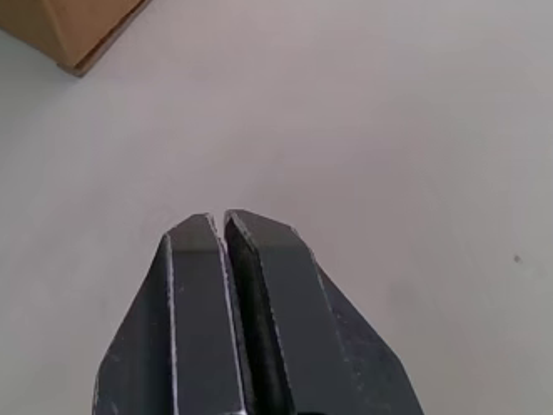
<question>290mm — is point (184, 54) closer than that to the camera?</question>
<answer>Yes.</answer>
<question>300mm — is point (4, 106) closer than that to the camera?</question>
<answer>Yes.</answer>
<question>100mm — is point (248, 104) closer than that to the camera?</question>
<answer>No.</answer>
